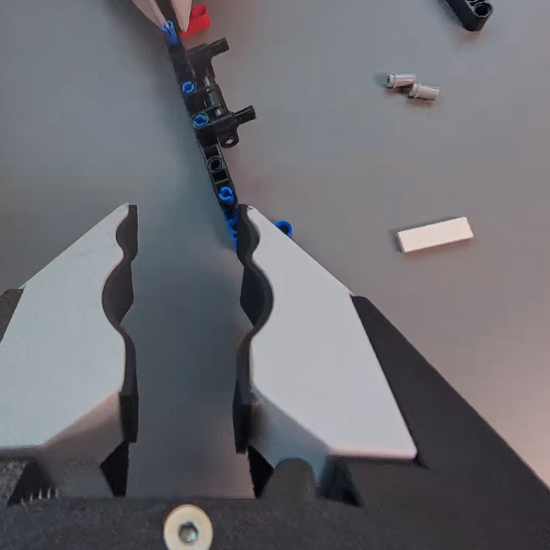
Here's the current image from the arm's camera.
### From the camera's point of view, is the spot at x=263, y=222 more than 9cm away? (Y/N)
Y

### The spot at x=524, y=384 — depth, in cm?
16cm

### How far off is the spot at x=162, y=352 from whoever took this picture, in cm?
16cm

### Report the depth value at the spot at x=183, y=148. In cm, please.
18cm

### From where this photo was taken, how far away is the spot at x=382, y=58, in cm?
18cm

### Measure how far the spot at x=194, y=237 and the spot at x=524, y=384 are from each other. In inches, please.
5in

